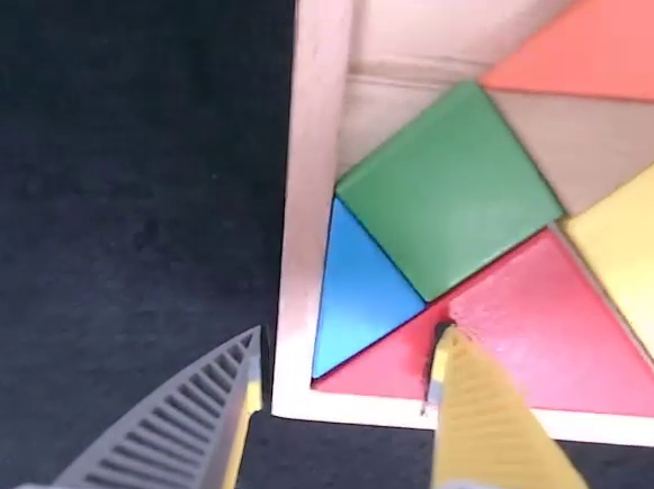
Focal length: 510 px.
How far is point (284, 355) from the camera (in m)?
0.13
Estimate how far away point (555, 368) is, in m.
0.12
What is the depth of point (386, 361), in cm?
12.5
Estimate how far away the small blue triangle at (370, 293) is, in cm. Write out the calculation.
Physical span ~ 2.3 cm
Opposite edges: (323, 287), (423, 300)
Span in the image = sqrt((423 - 323)**2 + (300 - 287)**2) = 101 px
Depth = focal length * physical span / span in the image = 510 * 2.3 / 101 = 11.6 cm
